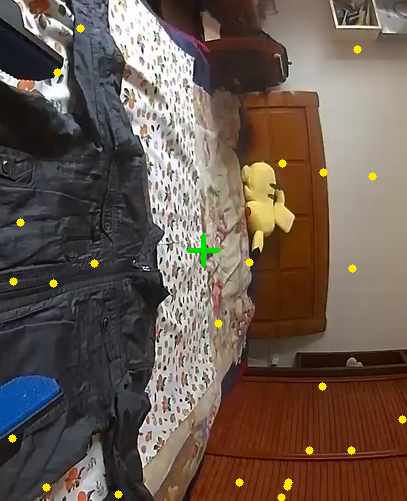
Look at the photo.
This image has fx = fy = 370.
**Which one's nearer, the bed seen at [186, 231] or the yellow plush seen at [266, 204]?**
The bed.

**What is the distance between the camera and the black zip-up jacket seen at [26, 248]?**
Around 1.4 ft.

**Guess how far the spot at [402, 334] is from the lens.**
Around 7.2 ft.

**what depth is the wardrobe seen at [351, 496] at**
Around 3.2 ft.

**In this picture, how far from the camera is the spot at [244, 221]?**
Around 6.3 ft.

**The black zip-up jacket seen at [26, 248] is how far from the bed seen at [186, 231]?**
Around 2.5 ft.

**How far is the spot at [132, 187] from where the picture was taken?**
Around 2.4 ft.

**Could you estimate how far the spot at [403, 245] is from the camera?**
Around 6.9 ft.

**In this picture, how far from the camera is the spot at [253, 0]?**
Around 5.5 ft.

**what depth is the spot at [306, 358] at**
Around 7.6 ft.

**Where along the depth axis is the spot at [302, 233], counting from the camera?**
Around 7.1 ft.

